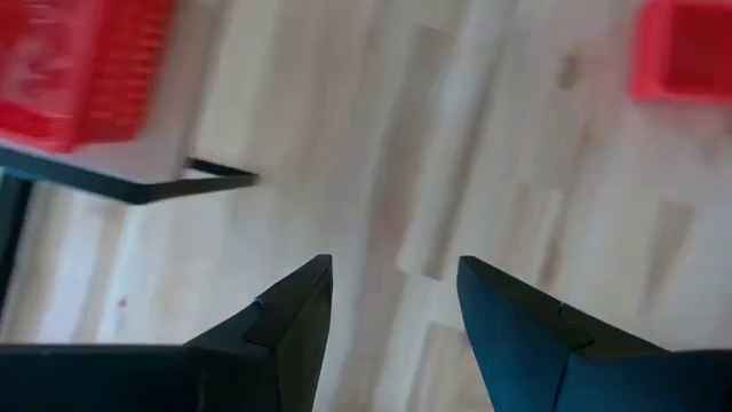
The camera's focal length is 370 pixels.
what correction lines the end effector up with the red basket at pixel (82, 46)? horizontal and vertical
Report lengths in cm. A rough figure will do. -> Left by 12cm; up by 7cm.
